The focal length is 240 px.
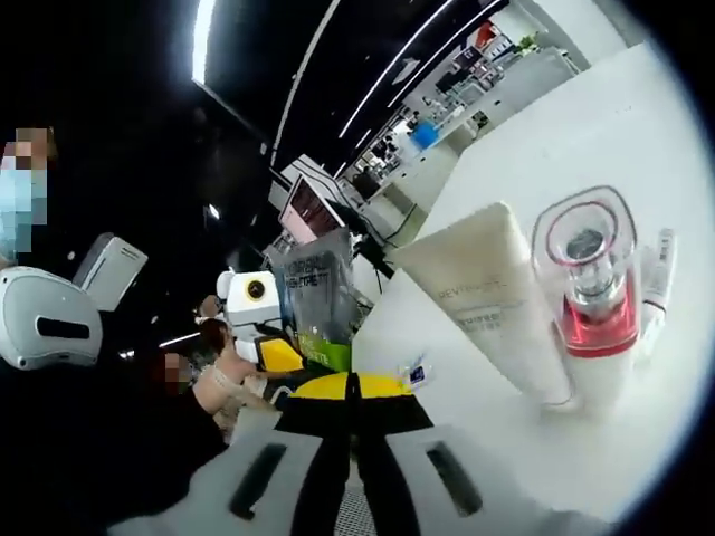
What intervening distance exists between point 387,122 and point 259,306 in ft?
19.648

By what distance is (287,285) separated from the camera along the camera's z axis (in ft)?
0.648

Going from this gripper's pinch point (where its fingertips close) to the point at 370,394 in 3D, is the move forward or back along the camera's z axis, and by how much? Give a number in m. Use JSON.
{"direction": "back", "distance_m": 0.041}

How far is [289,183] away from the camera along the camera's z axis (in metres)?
0.734

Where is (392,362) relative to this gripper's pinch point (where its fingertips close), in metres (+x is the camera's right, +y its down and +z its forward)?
(0.048, 0.099, 0.226)

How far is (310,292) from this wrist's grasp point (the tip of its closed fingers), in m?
0.064

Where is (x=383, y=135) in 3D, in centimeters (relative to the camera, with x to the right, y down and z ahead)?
(66.7, -315.4, 500.4)

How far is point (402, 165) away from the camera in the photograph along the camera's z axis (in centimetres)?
302.7

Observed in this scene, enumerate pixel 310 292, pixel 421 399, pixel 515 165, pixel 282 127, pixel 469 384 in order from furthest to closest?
pixel 282 127 > pixel 515 165 > pixel 421 399 > pixel 469 384 > pixel 310 292

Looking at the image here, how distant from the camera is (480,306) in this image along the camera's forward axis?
0.275ft

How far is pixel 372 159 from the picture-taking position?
202.86 inches

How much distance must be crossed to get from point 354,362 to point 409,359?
6.33 inches

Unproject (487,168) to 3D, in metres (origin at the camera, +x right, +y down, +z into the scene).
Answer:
(0.393, -0.295, 0.578)

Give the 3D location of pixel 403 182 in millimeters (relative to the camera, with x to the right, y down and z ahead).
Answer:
(643, -1134, 2978)

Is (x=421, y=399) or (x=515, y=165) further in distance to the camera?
(x=515, y=165)

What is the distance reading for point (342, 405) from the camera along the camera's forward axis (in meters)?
0.078

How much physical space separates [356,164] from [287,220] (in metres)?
5.009

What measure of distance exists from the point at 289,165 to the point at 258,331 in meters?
4.698

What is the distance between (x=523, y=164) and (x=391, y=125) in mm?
5549

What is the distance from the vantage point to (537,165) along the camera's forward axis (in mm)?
351

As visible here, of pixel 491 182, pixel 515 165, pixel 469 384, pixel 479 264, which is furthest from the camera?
pixel 491 182

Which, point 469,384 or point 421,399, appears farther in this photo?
point 421,399

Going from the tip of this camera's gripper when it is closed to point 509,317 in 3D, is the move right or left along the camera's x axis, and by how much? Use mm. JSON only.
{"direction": "right", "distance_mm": 49}

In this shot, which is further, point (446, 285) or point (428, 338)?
point (428, 338)

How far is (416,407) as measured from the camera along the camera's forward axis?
0.250 feet

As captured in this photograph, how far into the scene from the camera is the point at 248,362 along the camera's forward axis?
26.9 centimetres

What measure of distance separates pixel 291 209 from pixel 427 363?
638mm
